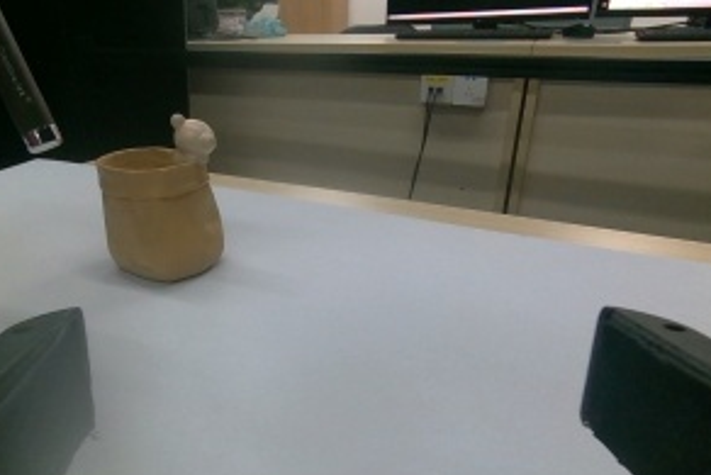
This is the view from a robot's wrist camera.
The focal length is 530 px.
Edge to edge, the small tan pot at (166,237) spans 7.7 cm.
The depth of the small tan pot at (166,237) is 35.0 cm.
